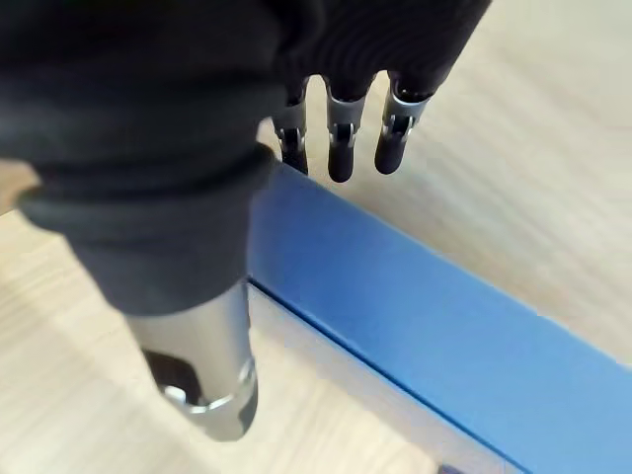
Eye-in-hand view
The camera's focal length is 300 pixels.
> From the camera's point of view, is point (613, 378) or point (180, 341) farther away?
Point (613, 378) is the more distant one.
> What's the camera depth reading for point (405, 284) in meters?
Approximately 0.139 meters.
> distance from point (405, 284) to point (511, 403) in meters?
About 0.058 meters apart.
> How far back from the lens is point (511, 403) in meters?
Somewhere near 0.096 meters.
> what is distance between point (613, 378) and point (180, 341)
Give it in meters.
I get 0.153 meters.
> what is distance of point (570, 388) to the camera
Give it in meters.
About 0.096 meters.
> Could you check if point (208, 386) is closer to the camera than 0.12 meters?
Yes.
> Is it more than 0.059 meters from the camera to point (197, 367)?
Yes.
